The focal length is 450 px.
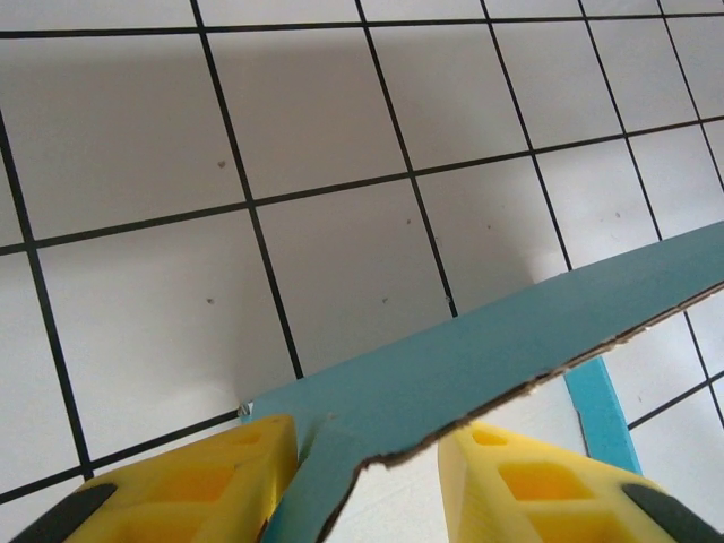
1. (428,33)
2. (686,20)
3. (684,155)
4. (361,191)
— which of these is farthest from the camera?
(686,20)

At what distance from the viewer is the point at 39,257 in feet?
0.65

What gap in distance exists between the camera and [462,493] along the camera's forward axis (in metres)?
0.07

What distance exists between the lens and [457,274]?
0.896 ft

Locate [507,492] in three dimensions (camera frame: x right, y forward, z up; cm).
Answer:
(2.1, 6.2, -3.1)

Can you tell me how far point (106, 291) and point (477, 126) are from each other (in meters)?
0.24

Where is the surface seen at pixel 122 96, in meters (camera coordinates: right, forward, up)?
(-0.118, 0.220, 0.088)

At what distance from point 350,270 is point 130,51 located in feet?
0.52

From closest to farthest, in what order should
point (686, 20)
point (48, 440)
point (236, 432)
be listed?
1. point (236, 432)
2. point (48, 440)
3. point (686, 20)

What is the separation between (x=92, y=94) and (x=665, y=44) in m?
0.45

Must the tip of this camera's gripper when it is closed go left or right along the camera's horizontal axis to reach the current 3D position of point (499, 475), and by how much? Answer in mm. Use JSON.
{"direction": "right", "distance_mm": 20}

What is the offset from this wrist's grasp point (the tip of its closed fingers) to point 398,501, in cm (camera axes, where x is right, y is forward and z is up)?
(1.9, 14.3, -8.7)

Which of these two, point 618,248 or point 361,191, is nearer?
point 361,191

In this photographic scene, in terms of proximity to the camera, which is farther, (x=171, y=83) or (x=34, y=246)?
(x=171, y=83)

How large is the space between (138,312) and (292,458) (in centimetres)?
15.1

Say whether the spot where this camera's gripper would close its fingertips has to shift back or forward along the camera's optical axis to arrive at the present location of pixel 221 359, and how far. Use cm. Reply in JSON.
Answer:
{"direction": "forward", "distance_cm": 12.4}

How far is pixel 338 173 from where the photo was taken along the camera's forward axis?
0.26m

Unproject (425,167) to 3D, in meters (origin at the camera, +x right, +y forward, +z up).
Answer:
(0.041, 0.278, 0.066)

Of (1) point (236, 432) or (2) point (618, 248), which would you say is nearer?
(1) point (236, 432)

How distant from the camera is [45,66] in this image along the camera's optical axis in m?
0.21

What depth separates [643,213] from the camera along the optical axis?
0.34 meters

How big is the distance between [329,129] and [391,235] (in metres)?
0.07

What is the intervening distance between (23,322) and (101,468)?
0.07m

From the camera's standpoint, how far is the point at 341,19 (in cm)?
27.3

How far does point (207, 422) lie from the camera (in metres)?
0.21

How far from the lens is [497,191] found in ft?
0.97

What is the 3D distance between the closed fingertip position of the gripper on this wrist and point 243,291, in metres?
0.15
